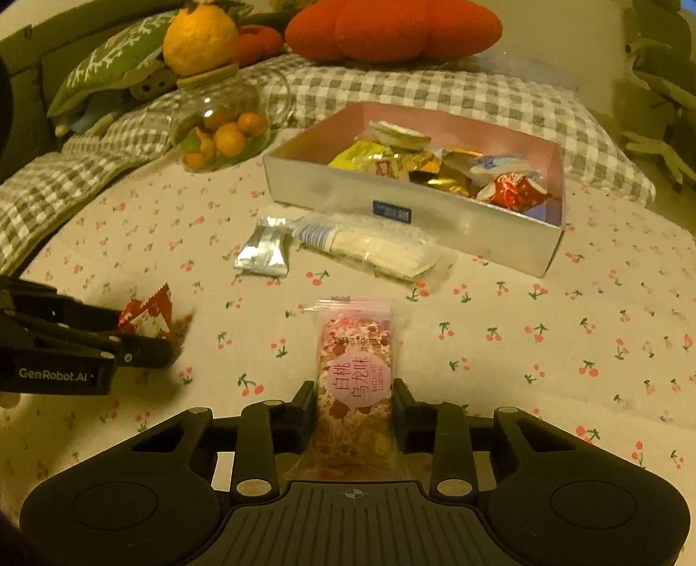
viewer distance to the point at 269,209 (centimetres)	31.5
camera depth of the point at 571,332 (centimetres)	19.0
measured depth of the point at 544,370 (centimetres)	17.4
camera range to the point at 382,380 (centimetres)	12.7
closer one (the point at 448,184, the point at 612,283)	point at 612,283
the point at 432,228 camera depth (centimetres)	25.0
